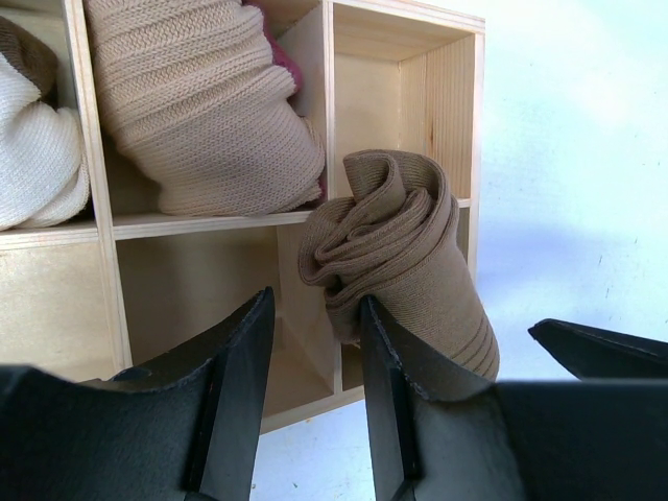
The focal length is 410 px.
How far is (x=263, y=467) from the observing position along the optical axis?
216 mm

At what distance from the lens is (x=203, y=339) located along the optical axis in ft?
0.319

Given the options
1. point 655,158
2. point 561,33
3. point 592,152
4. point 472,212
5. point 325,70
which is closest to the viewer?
point 325,70

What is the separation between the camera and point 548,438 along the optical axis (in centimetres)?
3.2

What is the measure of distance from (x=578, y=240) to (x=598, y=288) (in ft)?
0.202

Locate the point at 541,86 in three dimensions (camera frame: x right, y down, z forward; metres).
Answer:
(0.144, -0.116, 0.280)

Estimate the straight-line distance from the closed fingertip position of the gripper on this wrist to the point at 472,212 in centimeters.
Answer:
8.7

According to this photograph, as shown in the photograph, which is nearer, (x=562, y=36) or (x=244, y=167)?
(x=244, y=167)

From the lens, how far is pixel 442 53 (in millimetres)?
190

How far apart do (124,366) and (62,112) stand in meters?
0.076

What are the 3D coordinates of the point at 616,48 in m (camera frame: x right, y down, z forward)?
(0.223, -0.161, 0.318)

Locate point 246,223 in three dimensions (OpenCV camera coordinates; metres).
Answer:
(-0.028, -0.010, 0.136)

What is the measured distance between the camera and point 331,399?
162mm

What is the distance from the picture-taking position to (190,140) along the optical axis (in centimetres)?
12.2

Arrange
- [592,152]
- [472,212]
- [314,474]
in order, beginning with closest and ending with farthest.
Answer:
1. [472,212]
2. [314,474]
3. [592,152]

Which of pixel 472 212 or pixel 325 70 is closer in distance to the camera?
pixel 325 70

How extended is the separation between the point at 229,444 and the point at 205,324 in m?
0.104

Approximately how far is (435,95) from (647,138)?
287 mm

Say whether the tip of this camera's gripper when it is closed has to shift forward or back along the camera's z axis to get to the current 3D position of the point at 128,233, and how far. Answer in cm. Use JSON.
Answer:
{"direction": "back", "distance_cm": 3.1}

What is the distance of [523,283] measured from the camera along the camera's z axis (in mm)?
304

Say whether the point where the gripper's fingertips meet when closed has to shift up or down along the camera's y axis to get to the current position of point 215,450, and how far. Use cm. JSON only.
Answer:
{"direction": "down", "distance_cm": 1.9}

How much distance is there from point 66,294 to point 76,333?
0.015 m

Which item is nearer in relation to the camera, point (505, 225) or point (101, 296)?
point (101, 296)

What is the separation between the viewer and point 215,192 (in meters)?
0.131

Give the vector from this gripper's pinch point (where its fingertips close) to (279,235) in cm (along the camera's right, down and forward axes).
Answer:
(-1.9, -2.6, 4.4)

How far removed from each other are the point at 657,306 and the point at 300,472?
16.40 inches

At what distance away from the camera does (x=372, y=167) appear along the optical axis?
13.9cm
